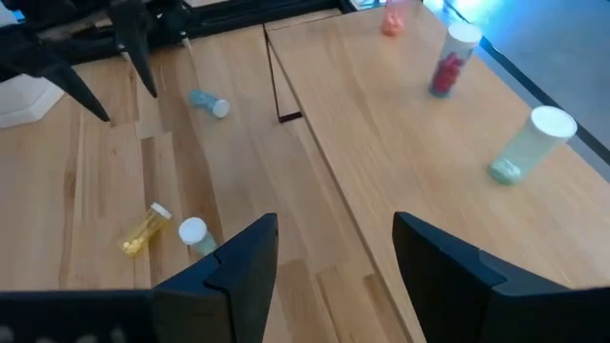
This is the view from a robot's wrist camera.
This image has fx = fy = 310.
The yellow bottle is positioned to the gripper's left.
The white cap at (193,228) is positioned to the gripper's left.
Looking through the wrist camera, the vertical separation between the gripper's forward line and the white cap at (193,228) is 0.108 m down.
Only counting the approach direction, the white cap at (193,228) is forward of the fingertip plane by 0.176 m.
